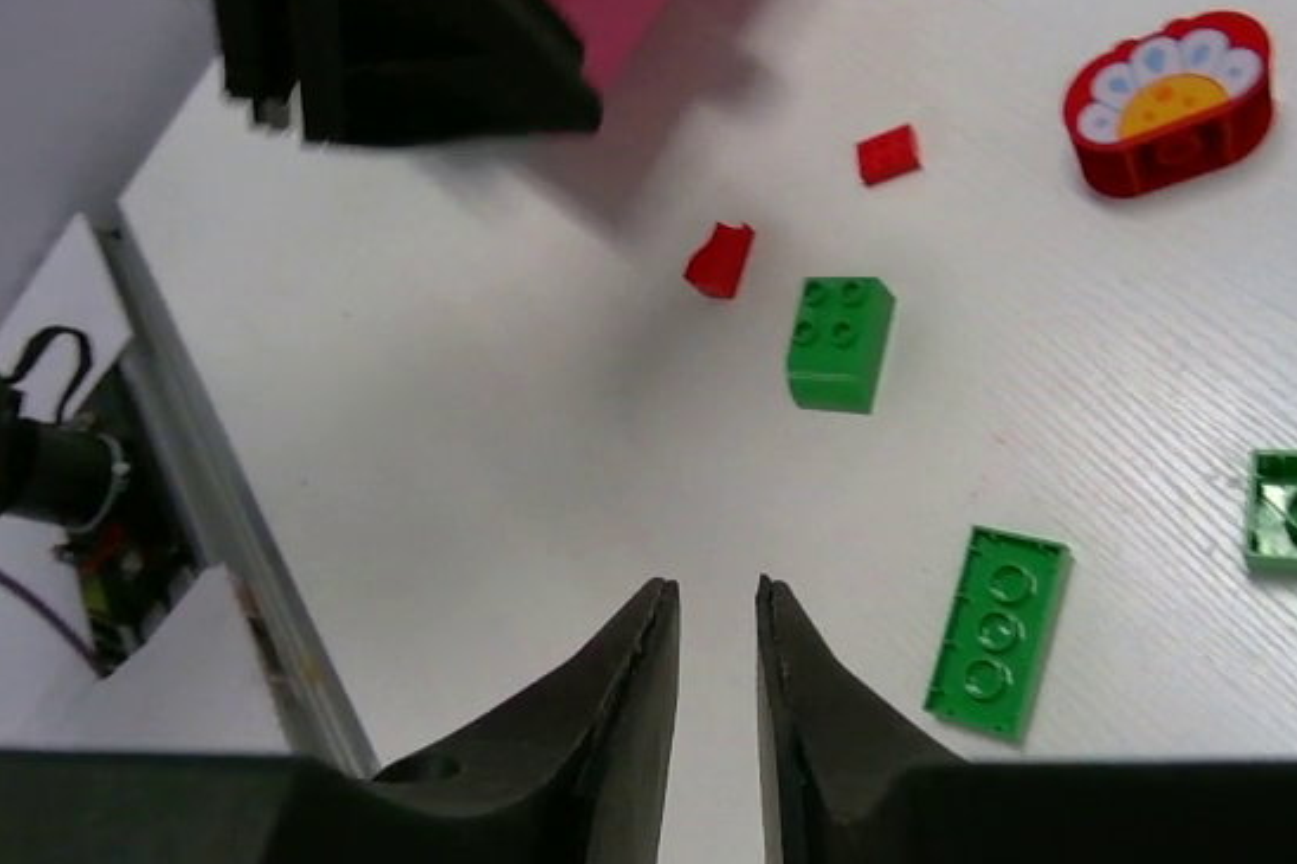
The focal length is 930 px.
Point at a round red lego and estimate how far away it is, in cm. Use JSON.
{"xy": [1168, 107], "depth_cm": 29.2}
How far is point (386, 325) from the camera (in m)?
0.519
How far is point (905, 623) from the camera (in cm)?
32.5
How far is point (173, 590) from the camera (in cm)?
55.3
